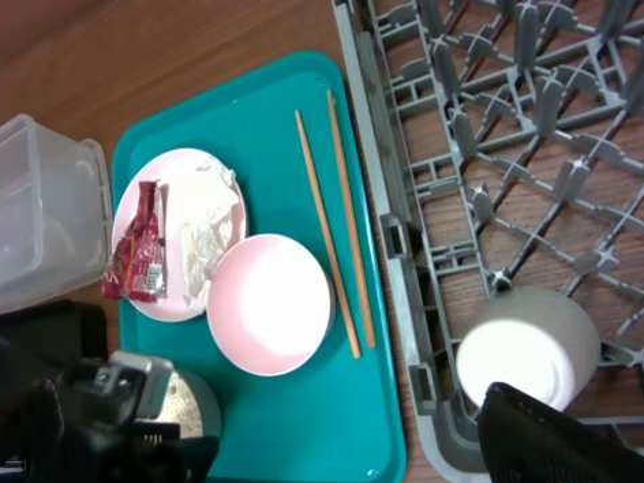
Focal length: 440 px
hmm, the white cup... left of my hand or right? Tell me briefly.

Confirmed: right.

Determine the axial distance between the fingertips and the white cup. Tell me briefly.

Approx. 11.2 cm.

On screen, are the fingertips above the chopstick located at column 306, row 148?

No.

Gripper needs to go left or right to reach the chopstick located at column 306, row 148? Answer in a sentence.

It's right for the chopstick located at column 306, row 148.

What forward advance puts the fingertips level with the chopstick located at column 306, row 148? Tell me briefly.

Approximately 35.0 cm.

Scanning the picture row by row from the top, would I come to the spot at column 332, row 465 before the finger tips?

No.

